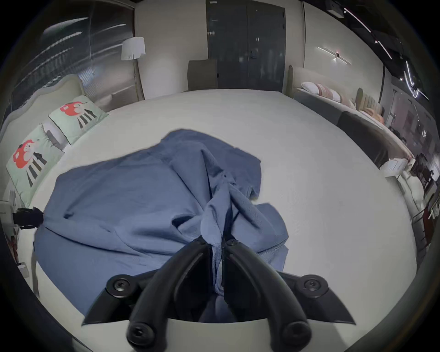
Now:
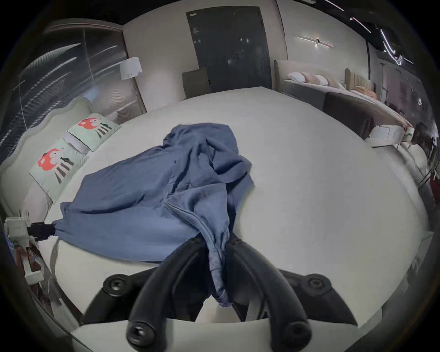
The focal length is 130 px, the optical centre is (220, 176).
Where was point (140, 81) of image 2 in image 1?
[142, 65]
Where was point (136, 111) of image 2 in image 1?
[132, 96]
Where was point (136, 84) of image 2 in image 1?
[137, 68]
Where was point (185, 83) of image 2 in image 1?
[190, 72]
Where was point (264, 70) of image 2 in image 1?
[276, 73]
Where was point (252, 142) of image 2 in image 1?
[306, 224]
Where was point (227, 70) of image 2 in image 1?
[238, 67]
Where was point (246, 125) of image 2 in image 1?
[287, 166]
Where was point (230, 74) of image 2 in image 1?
[240, 72]
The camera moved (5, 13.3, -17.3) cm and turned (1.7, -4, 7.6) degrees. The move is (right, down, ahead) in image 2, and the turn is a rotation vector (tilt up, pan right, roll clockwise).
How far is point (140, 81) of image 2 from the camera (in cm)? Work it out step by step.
In image 1: (142, 65)
Lens distortion: too large to triangulate
Depth by eye ~ 187.5 cm
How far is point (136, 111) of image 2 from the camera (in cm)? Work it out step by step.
In image 1: (132, 96)
Lens distortion: too large to triangulate
Depth by eye ~ 199.7 cm
